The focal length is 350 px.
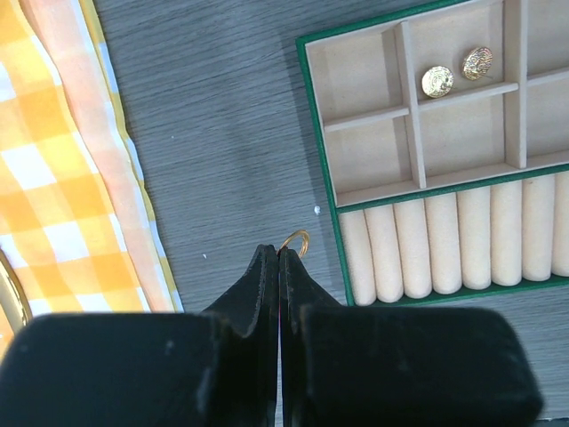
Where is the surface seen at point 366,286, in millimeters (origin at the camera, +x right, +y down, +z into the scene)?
(48, 42, 206)

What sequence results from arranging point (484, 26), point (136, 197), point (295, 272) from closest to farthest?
point (295, 272)
point (484, 26)
point (136, 197)

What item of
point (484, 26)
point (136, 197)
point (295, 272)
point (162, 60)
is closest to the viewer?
point (295, 272)

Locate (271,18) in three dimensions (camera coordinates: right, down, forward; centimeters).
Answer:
(-0.7, -10.2, 17.9)

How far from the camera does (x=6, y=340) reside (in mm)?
264

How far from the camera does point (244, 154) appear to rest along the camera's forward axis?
0.673 ft

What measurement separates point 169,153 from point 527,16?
0.639 feet

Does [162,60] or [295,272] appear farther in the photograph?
[162,60]

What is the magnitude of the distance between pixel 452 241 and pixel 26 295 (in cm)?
29.1

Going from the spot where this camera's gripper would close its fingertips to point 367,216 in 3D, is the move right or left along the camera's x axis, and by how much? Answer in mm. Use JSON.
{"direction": "right", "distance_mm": 49}

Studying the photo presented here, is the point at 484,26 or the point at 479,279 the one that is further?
the point at 479,279

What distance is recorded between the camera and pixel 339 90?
0.605 ft

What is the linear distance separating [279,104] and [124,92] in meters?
0.09

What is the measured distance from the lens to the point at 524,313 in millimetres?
225

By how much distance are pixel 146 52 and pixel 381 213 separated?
0.515ft

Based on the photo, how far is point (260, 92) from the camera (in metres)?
0.19

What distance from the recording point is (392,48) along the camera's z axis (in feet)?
0.57

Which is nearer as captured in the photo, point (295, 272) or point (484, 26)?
point (295, 272)

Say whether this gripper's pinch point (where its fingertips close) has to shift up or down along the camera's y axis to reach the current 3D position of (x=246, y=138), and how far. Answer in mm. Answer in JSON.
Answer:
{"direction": "up", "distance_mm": 63}

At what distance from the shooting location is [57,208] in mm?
223

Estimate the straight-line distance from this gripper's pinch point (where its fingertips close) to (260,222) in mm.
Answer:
72

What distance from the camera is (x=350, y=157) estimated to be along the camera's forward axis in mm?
195

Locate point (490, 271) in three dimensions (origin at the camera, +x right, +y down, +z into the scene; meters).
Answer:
(0.117, 0.032, 0.197)

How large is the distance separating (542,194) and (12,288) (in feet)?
1.12

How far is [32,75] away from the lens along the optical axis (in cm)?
19.5

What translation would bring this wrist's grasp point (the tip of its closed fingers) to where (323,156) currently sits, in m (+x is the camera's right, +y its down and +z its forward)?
(0.023, -0.049, 0.030)

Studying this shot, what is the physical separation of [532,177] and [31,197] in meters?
0.29
